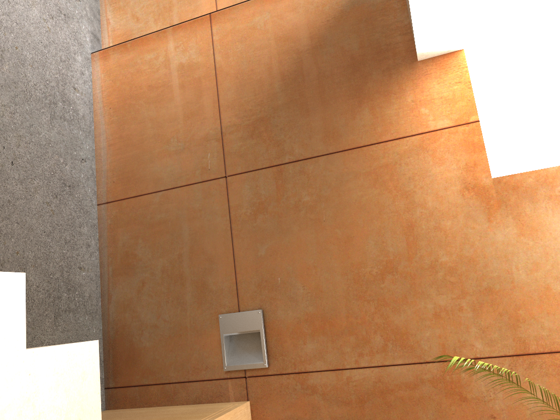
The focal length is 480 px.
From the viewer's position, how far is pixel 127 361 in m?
2.47

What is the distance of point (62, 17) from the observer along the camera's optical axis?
8.84ft

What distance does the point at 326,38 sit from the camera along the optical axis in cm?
239

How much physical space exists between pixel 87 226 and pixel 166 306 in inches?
24.4

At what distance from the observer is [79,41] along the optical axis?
9.19 ft

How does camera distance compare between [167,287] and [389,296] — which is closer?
[389,296]

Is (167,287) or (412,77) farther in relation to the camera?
(167,287)

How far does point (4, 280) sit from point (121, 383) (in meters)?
1.54

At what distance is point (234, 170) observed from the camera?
244 cm

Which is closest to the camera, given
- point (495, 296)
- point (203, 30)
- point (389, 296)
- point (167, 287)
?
point (495, 296)

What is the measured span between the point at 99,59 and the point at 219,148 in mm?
1007

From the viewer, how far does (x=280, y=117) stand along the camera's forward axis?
240 cm

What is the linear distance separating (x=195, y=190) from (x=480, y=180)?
1.36 meters

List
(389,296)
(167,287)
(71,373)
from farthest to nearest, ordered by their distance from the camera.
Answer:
(167,287) → (389,296) → (71,373)

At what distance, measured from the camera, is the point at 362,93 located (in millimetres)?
2280

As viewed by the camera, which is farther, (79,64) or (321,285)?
(79,64)

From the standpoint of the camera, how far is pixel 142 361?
244 cm

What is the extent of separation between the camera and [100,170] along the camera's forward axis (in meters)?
2.72

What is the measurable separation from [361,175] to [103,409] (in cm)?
174

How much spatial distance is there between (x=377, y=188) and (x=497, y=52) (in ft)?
2.77

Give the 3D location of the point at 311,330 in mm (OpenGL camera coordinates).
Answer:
(144, -542, -2181)

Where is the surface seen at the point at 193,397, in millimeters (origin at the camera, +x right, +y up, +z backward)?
(-414, -898, -2318)

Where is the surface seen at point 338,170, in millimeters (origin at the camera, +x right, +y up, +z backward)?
(271, 182, -2259)
